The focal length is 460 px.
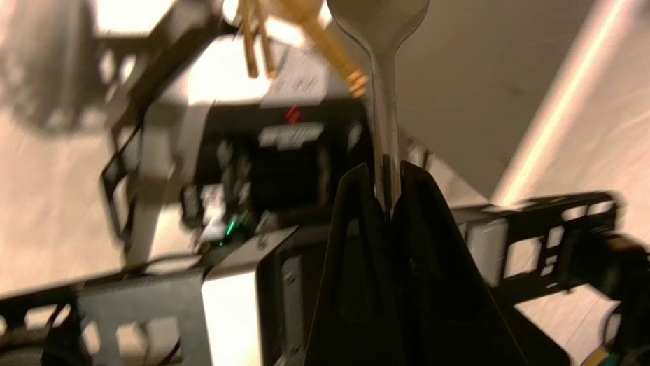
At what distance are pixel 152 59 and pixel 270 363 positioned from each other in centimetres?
62.9

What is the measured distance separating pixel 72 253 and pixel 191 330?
68.8cm

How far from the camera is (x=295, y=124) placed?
30.39 inches

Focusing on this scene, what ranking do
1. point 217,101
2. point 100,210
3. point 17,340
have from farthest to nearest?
point 100,210, point 217,101, point 17,340

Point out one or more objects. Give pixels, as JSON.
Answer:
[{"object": "fork", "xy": [378, 30]}]

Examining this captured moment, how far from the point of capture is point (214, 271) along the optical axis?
441 millimetres

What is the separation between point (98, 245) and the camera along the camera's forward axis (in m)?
1.012

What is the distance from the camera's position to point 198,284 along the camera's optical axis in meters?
0.436

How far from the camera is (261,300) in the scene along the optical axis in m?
0.459

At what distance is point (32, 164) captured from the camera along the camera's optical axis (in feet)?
2.921

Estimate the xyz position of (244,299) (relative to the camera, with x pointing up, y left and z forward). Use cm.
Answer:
(-11.6, 8.0, 45.2)

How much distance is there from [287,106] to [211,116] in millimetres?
121

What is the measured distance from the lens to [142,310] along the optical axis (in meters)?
0.432

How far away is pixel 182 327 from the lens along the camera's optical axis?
44.8cm

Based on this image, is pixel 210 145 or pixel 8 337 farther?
pixel 210 145

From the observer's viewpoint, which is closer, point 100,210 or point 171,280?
point 171,280

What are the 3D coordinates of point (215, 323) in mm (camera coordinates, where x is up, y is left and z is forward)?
(-141, 109, 454)

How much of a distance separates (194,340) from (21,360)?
0.465ft
